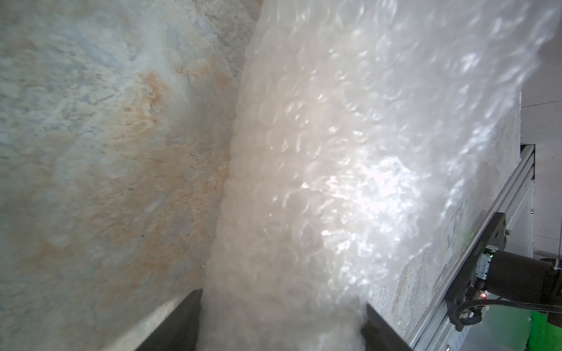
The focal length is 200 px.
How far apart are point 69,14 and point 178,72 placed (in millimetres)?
39

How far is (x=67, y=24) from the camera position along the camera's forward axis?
0.075 metres

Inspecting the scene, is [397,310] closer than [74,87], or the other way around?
[74,87]

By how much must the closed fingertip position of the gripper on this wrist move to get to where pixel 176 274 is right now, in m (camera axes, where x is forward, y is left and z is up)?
(0.007, 0.052, 0.004)

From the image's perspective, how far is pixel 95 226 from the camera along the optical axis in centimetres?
8.5

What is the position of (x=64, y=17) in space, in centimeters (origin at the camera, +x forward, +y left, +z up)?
(7.4, 8.0, 5.7)

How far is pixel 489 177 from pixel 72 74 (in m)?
0.511

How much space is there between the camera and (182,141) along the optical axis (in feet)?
0.319

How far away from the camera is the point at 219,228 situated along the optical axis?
0.365ft

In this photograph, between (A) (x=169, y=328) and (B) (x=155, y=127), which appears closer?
(A) (x=169, y=328)

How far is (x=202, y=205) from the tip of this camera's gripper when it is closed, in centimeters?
5.5

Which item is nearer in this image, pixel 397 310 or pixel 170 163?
pixel 170 163

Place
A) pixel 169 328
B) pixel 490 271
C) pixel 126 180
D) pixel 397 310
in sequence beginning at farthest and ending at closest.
pixel 490 271, pixel 397 310, pixel 126 180, pixel 169 328

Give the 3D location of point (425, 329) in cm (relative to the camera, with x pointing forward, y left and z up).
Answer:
(26.4, -20.3, -18.9)

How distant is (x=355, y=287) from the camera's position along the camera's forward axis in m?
0.124

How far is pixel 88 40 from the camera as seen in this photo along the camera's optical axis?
7.8cm

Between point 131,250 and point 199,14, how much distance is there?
0.364 feet

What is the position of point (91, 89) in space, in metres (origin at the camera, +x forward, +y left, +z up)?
(0.080, 0.075, 0.035)

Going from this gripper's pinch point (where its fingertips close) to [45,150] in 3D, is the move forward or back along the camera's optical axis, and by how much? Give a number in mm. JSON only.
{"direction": "back", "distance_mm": 20}

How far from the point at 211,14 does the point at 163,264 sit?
120 mm

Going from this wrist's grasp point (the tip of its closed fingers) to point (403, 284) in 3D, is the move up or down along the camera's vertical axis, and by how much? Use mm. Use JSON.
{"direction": "down", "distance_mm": 62}

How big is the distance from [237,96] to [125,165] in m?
0.063

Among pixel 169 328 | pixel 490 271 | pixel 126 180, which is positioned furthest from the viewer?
pixel 490 271

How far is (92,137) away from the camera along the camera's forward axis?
0.081 metres

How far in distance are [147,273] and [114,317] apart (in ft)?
0.073

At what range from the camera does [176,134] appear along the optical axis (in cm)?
9.6

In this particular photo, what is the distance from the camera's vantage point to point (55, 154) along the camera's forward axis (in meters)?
0.077
